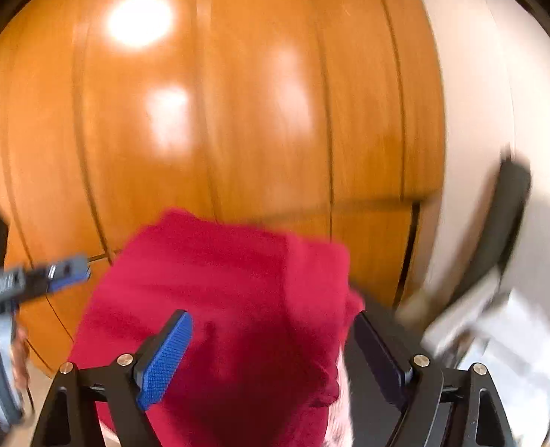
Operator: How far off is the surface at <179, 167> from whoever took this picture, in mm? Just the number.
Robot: 607
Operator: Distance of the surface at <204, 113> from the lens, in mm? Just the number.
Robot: 581
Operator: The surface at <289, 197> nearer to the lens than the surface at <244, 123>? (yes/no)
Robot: no
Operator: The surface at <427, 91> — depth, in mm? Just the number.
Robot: 787
